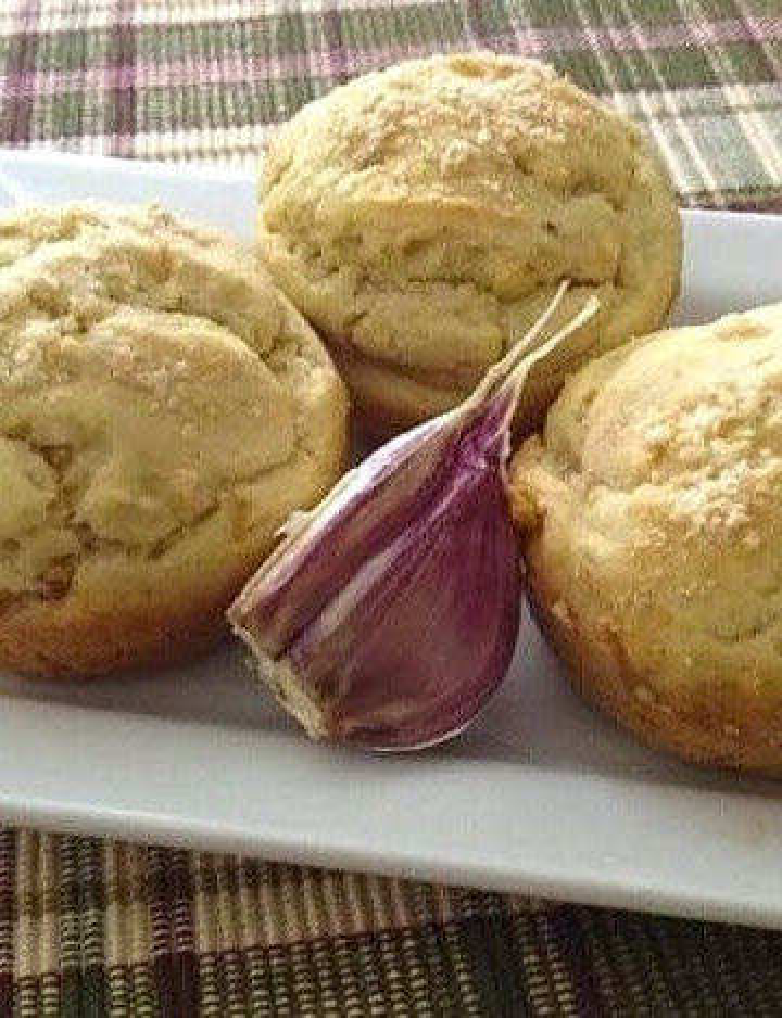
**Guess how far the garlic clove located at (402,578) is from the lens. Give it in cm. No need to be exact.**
approx. 37 cm

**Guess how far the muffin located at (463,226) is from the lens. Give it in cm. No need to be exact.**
approx. 41 cm

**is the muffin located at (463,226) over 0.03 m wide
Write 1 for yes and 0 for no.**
1

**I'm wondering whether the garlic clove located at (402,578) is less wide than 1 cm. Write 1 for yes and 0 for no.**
0

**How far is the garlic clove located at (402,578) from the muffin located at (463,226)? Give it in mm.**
approx. 65 mm

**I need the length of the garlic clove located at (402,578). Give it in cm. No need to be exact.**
approx. 7 cm

